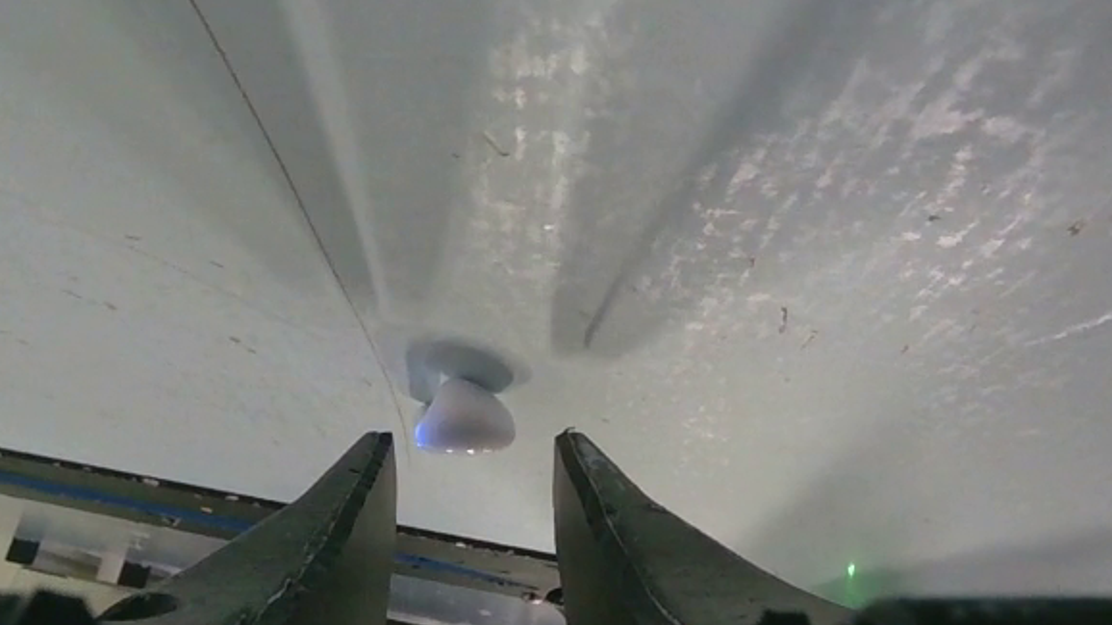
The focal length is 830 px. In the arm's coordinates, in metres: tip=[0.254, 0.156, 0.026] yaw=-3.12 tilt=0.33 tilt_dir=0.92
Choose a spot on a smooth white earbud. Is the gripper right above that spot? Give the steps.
Smooth white earbud: at (462, 414)
Where the gripper would land: (481, 414)
Offset right in the picture ≈ -0.004 m
Offset up in the picture ≈ -0.002 m
Picture right, in the arm's axes = (cos(yaw), sin(yaw)) = (cos(-3.12), sin(-3.12)) = (-1.000, -0.022)
Picture up, in the arm's axes = (-sin(yaw), cos(yaw)) = (0.022, -1.000)
Move = offset right · picture right + offset up · picture up = -0.004 · (-1.000, -0.022) + (-0.002) · (0.022, -1.000) = (0.004, 0.002) m
Goal = tip + move = (0.254, 0.156) + (0.004, 0.002) = (0.258, 0.158) m
Distance to move = √(0.004² + 0.002²) = 0.004 m
Lined up (within 0.02 m)? 0.004 < 0.02, so yes
